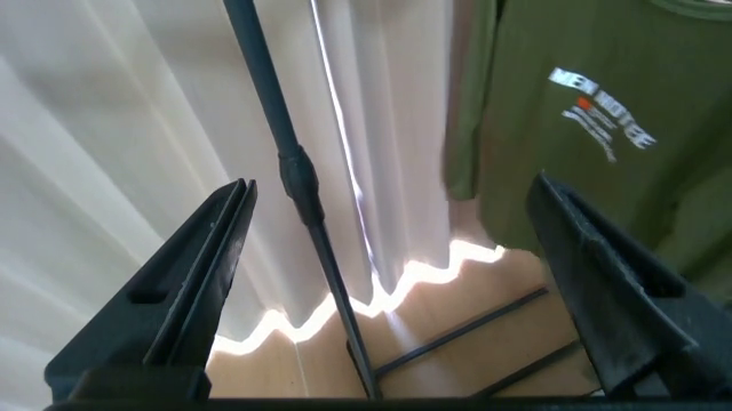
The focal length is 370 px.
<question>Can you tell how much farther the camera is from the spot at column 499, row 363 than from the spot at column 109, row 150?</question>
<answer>0.455 m.</answer>
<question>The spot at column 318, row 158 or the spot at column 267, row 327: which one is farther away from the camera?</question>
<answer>The spot at column 267, row 327.</answer>
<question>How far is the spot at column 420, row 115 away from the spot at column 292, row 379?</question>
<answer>0.762 m.</answer>
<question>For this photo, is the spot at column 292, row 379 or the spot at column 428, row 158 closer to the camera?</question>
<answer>The spot at column 428, row 158.</answer>
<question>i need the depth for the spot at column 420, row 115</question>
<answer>0.614 m.</answer>
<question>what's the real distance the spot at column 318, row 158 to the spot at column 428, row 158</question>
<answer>0.210 m.</answer>
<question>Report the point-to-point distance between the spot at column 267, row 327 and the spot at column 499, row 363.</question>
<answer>0.614 m.</answer>
